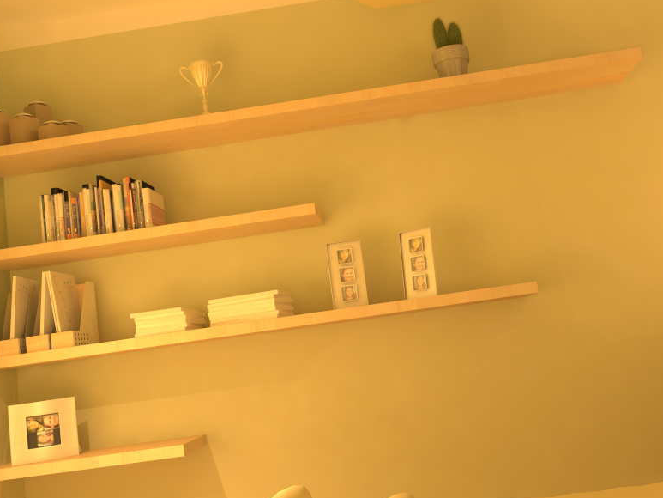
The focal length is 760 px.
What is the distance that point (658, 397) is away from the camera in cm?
289

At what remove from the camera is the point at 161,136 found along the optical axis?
2977 mm

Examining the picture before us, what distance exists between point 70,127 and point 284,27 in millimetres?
974

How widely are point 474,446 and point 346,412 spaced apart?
51 cm

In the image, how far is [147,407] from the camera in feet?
10.2

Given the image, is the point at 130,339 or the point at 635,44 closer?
the point at 130,339

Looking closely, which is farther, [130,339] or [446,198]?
[446,198]

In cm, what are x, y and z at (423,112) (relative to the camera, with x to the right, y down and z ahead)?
(38, -56, 309)

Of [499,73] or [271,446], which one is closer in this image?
[499,73]

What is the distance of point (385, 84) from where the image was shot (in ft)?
10.3

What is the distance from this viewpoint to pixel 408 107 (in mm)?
3003

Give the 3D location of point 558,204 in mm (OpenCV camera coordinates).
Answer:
(912, -177, 3016)

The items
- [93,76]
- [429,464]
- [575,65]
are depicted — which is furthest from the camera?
[93,76]

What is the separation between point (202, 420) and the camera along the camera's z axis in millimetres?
3066

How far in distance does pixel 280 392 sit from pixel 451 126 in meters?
1.28

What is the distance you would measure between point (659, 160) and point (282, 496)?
6.84 ft

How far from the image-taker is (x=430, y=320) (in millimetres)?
3016

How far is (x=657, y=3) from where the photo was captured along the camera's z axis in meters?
3.07

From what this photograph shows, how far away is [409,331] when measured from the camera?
302cm

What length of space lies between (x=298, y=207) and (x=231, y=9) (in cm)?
102

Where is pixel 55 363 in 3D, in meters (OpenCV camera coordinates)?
(-1.12, 0.47, 3.15)

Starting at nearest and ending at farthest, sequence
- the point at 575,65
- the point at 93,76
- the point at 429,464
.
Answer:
1. the point at 575,65
2. the point at 429,464
3. the point at 93,76

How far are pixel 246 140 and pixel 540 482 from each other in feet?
5.87
